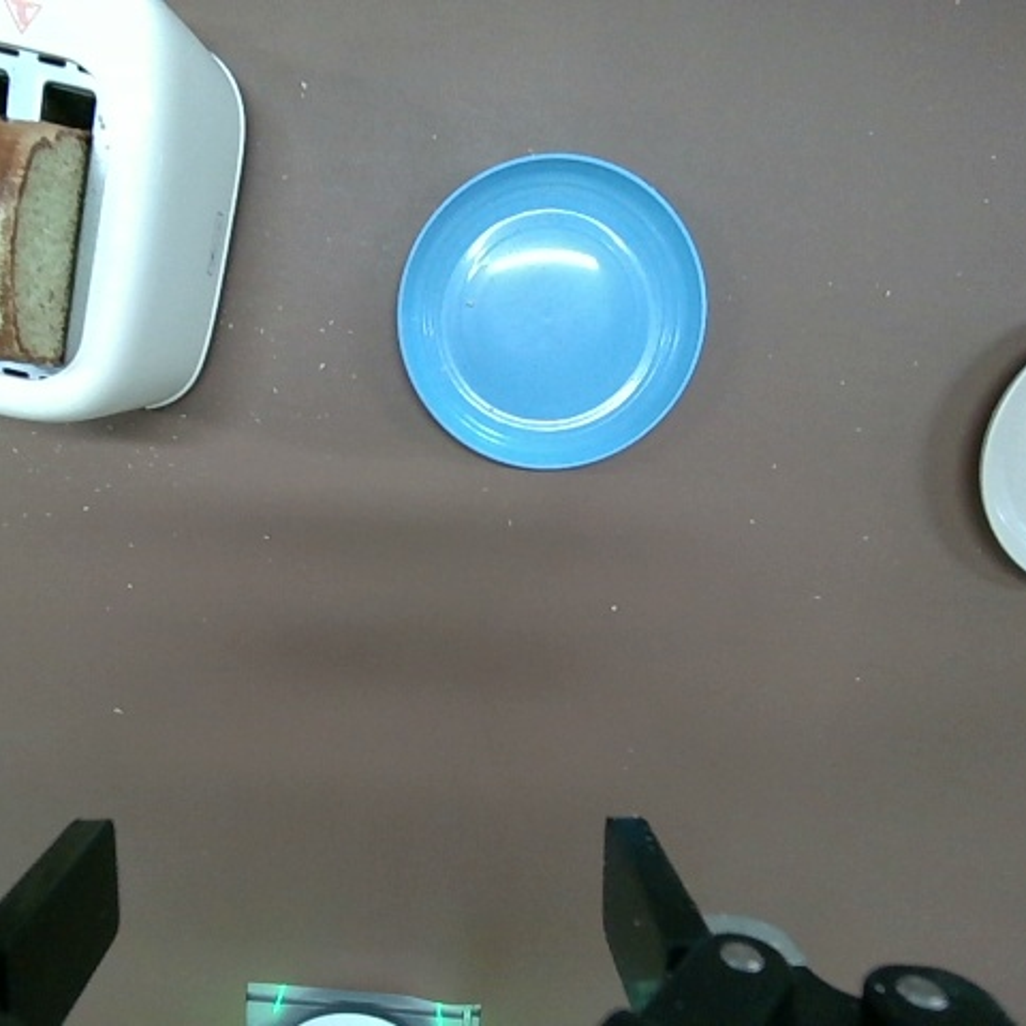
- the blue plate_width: 19.8 cm
